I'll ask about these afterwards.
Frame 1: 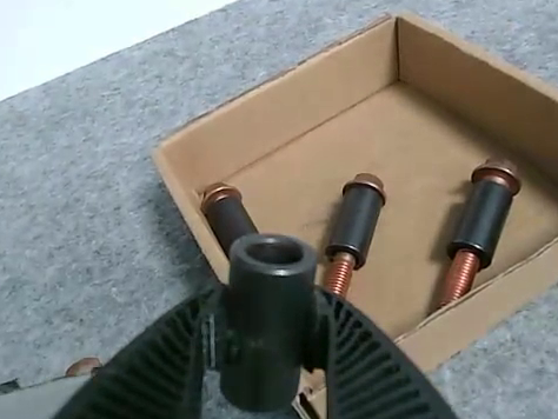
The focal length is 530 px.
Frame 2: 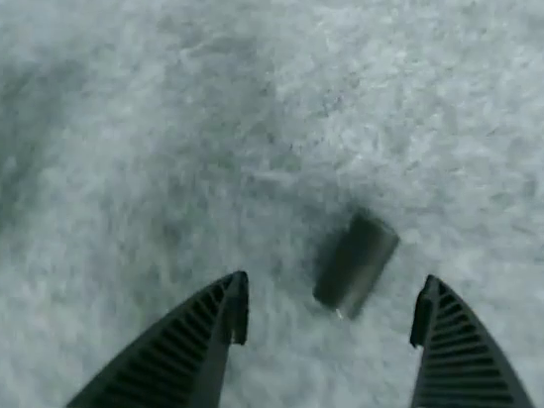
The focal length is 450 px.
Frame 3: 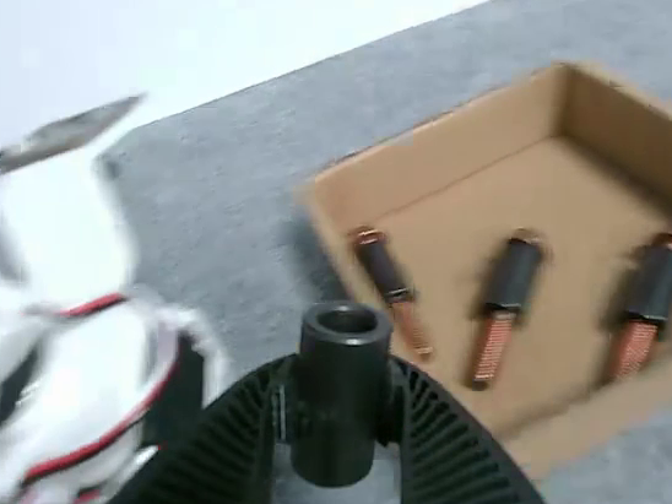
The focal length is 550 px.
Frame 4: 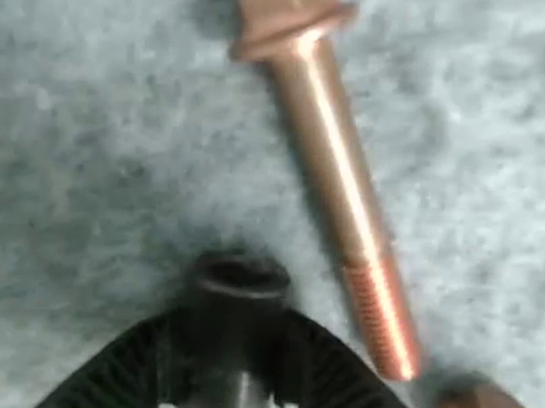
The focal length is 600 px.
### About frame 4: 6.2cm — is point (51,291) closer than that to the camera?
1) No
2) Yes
1) No

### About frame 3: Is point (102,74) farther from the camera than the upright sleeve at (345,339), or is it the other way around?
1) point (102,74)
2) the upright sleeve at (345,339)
1) point (102,74)

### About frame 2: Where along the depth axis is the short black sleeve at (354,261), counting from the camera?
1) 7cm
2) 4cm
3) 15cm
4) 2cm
3) 15cm

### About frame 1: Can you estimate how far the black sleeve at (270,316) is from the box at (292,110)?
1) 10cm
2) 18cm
2) 18cm

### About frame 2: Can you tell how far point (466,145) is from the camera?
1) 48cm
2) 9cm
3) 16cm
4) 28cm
3) 16cm

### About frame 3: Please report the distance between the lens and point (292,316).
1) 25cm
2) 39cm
1) 25cm

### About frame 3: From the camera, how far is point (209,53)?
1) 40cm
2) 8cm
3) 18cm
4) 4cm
1) 40cm

